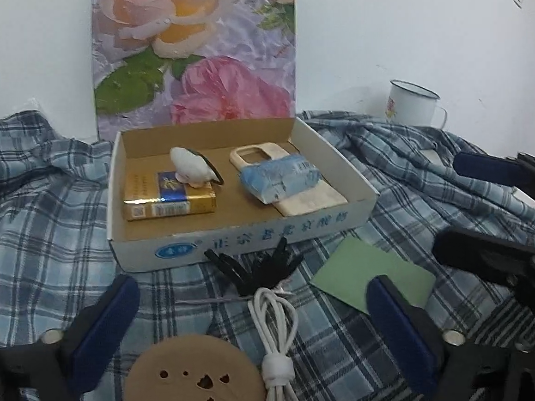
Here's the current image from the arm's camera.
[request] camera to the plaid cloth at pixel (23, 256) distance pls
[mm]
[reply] Roughly 189 mm
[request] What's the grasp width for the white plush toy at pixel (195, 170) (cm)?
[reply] Roughly 2.8 cm
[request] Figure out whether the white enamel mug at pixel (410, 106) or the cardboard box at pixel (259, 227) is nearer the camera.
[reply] The cardboard box
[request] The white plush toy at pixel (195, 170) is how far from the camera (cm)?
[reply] Roughly 25.2 cm
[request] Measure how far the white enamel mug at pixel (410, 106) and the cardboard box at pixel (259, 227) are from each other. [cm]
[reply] Roughly 40.9 cm
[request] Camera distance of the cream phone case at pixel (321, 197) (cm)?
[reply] Roughly 29.0 cm
